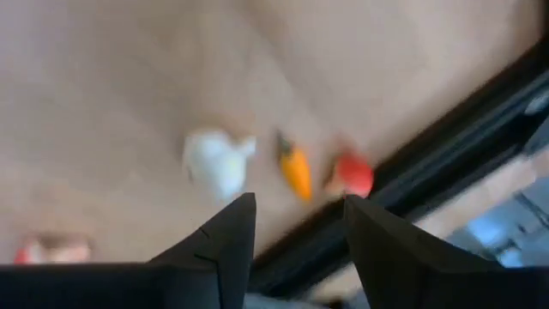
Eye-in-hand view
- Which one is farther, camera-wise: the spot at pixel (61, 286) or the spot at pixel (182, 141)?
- the spot at pixel (182, 141)
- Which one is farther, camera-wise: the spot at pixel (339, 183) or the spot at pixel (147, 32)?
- the spot at pixel (339, 183)
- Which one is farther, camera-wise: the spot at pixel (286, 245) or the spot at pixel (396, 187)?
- the spot at pixel (286, 245)
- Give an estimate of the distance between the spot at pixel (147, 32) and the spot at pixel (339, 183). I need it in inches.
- It's about 5.7 inches.
